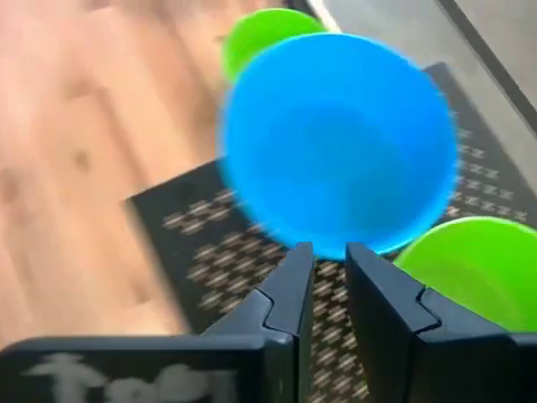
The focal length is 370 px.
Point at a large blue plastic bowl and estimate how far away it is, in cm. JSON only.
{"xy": [340, 139], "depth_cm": 20.9}
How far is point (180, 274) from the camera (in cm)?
19.5
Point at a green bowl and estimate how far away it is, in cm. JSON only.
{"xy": [487, 261], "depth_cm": 20.3}
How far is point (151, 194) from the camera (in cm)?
20.4
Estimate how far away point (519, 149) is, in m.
1.460
